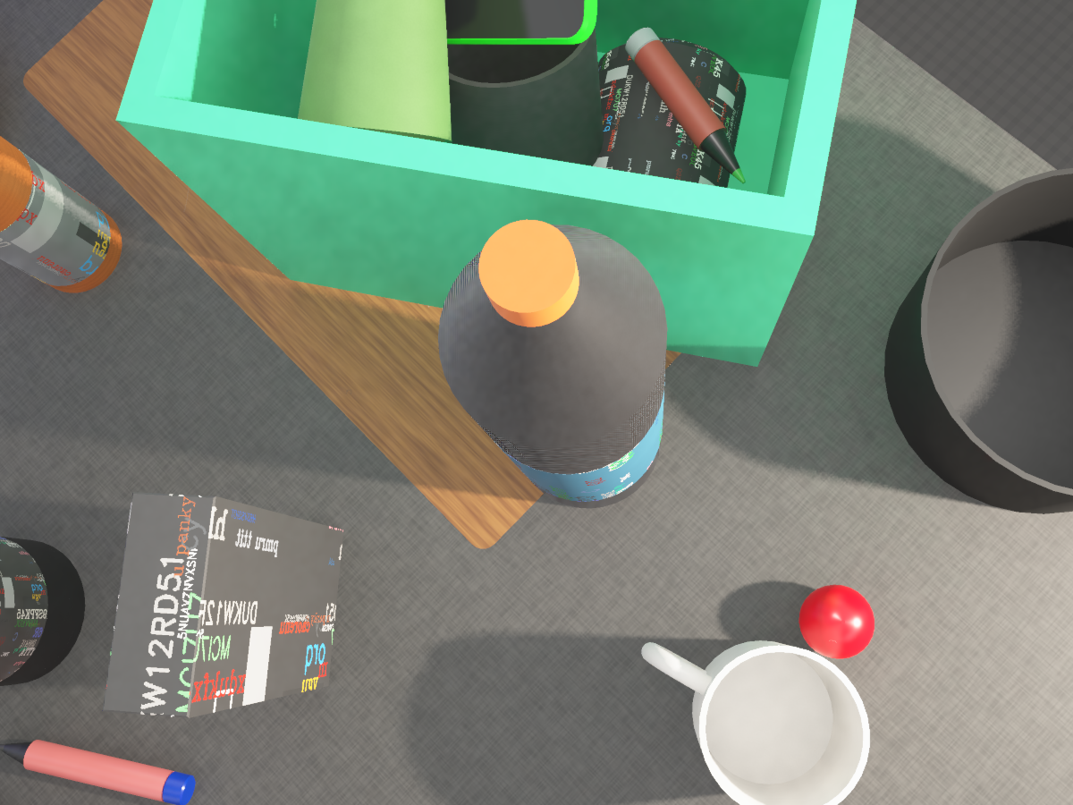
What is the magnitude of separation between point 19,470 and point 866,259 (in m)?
0.55

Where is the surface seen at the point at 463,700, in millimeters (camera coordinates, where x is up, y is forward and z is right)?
(-173, 595, -42)

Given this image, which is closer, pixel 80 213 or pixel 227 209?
pixel 227 209

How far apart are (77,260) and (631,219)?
39.0 centimetres

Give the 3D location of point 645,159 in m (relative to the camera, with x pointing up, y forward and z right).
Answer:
(0.130, 0.550, 0.058)

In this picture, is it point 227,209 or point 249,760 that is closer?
point 227,209

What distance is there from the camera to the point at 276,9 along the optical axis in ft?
1.77

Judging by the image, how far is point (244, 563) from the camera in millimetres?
474

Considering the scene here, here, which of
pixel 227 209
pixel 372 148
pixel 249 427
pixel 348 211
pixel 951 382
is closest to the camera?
pixel 372 148

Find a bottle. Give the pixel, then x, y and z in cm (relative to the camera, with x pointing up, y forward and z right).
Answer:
(561, 359), at (1.5, 34.6, 0.8)

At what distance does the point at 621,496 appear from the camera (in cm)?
59.2

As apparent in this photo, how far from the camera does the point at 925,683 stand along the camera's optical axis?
569 mm

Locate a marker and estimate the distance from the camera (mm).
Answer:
[682, 98], 536 mm

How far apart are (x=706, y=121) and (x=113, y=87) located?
1.382 feet

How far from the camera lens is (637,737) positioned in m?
0.58

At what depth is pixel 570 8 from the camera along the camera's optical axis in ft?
1.44

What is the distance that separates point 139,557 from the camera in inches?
17.23

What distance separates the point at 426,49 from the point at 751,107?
0.27m

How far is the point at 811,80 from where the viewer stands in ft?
1.36
